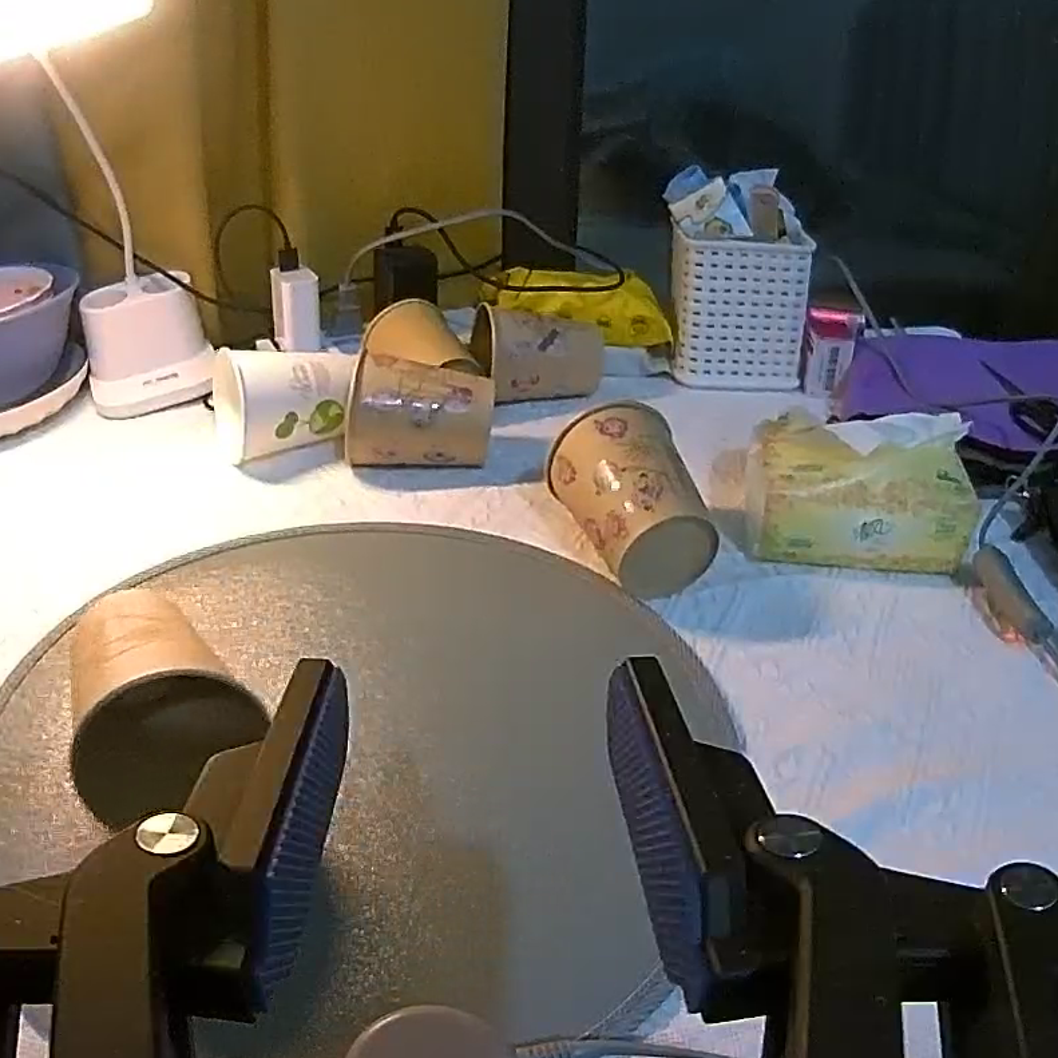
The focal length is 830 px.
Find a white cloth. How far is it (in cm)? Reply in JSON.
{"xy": [884, 713], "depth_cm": 31.6}
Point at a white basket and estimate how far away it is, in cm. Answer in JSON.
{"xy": [736, 290], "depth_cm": 57.2}
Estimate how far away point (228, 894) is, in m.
0.07
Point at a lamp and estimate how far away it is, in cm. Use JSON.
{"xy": [149, 352], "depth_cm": 59.3}
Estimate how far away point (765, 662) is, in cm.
35.0
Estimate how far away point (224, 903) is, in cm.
7.4
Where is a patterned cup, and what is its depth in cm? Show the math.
Location: (617, 472)
Edges: (587, 410), (671, 592)
Apparent size = sqrt((671 - 587)^2 + (592 - 410)^2) = 200 px
Real size: about 10.1 cm
Depth = focal length * real size / apparent size = 830 * 10.1 / 200 = 41.9 cm
